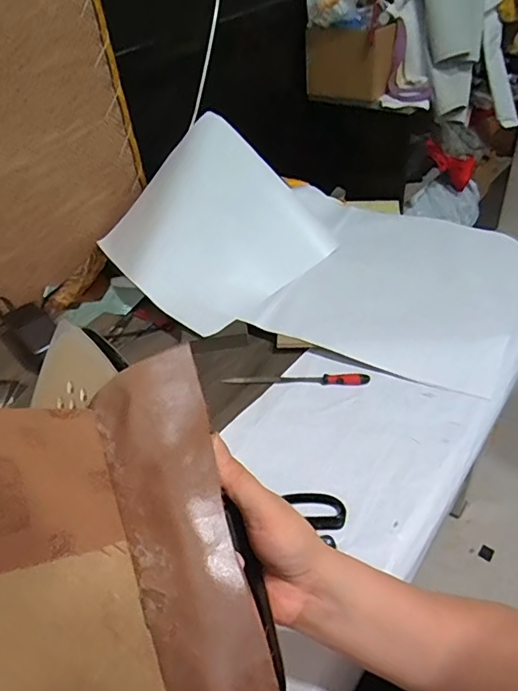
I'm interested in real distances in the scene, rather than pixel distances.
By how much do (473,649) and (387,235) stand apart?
678 mm

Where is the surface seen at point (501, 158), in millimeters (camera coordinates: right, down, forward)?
(866, -667, 1849)

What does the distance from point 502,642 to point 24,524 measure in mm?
348

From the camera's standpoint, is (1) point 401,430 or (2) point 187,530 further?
(1) point 401,430

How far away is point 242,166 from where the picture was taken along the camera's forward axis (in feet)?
2.887

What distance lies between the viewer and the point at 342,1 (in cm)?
120.5

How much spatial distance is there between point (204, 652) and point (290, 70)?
1694 mm

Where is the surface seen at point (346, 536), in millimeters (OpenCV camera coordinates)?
(88, 192, 519)

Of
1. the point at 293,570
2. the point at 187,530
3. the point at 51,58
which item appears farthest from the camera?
the point at 51,58

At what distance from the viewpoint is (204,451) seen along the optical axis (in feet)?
0.754

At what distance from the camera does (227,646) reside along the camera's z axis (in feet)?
0.683

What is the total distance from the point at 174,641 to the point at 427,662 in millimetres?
225

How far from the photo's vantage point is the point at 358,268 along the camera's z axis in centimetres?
86.9

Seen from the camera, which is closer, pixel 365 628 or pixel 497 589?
pixel 365 628

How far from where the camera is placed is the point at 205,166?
85.4 centimetres

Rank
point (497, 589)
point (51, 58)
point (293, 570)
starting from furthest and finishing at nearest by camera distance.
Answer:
point (497, 589) → point (51, 58) → point (293, 570)

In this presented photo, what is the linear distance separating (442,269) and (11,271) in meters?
0.696

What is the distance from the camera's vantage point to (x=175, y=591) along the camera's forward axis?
21.4 cm

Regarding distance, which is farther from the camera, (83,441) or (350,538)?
(350,538)

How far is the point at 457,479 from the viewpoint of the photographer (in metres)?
0.574

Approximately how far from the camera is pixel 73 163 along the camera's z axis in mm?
867

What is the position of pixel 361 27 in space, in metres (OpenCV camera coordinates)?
(0.236, -0.733, 1.193)

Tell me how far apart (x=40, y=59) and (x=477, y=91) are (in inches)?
52.43
